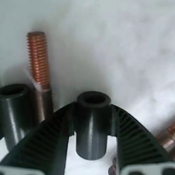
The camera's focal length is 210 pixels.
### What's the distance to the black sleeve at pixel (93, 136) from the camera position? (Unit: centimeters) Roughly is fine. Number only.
11

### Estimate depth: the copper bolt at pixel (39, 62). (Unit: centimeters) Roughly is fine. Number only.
11

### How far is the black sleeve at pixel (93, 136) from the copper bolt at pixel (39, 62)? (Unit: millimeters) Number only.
49

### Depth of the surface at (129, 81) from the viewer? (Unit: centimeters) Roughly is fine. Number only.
12

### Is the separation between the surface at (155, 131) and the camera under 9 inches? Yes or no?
Yes.

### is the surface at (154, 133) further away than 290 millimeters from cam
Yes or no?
No.

